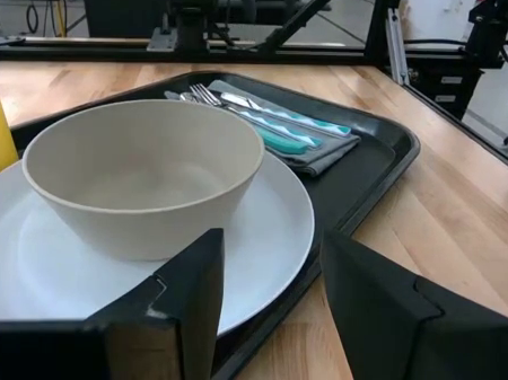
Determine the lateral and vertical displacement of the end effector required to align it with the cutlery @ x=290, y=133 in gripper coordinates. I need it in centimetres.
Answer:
It's 4.7 cm to the right and 3.9 cm down.
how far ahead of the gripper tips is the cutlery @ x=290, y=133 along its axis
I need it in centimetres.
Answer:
Looks like 32.3 cm.
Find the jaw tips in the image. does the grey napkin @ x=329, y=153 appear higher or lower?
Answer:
The grey napkin @ x=329, y=153 is higher in the image.
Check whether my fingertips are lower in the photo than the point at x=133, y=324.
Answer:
No.
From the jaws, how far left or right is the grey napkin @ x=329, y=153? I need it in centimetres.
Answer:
Probably 8.4 cm to the right.
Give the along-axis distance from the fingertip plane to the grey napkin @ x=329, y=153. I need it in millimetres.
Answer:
283 mm ahead.
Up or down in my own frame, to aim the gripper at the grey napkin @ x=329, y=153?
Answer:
You'd move down.
